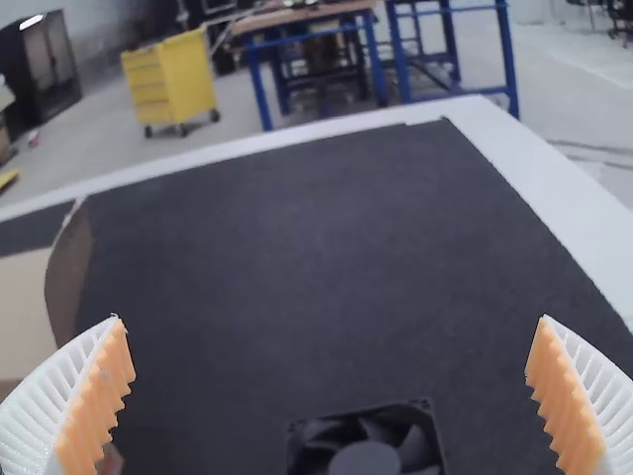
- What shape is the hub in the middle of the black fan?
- Round
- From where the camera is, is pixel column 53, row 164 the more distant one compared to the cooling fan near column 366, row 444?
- Yep.
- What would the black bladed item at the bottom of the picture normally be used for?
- It is normally used to blow air to keep electronics or other equipment cool.
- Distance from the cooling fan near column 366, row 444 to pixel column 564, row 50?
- 4.82 m.
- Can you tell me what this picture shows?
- A gripper with two white and orange ribbed fingers is over a dark work surface with a small black fan and a cardboard box on it, with a workshop in the background.
